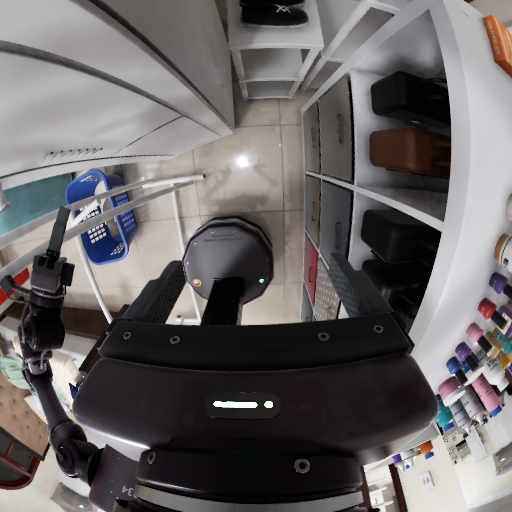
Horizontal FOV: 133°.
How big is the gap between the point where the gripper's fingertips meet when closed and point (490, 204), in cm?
34.1

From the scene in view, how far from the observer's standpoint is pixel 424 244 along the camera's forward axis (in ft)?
1.264

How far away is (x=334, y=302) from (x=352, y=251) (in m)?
0.251

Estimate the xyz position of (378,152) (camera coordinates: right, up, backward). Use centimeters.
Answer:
(29.6, 25.0, -43.6)

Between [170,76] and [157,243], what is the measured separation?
1.304 meters

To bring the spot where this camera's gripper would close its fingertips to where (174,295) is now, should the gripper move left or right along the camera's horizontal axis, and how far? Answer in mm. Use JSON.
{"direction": "left", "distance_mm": 56}

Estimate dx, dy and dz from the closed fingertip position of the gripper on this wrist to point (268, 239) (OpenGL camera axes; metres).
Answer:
(0.074, 0.106, -1.132)

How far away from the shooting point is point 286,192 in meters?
1.272

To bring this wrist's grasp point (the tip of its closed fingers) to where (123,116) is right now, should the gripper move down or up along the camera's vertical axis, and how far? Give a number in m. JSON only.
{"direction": "up", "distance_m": 0.281}

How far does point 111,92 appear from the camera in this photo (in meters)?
0.212

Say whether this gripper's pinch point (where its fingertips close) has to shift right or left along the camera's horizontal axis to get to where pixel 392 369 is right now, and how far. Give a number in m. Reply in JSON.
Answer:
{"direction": "right", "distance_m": 0.040}

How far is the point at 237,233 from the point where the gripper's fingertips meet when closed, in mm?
961

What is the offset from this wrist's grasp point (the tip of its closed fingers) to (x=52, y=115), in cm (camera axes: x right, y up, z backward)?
(-28.2, 20.4, -0.2)

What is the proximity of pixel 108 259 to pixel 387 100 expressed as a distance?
5.088 feet

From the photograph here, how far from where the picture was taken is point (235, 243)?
1.135 meters

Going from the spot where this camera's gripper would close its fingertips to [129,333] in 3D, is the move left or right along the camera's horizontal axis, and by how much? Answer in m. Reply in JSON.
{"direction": "left", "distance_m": 0.048}

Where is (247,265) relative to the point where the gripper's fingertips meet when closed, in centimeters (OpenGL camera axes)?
(-4.6, -4.2, -102.4)

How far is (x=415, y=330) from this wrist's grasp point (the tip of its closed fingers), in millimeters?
331

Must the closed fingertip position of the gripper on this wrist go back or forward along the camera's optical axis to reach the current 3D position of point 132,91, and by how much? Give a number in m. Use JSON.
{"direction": "forward", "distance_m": 0.080}

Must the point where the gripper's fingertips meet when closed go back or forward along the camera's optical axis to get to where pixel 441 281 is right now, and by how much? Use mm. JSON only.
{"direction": "forward", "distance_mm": 77}
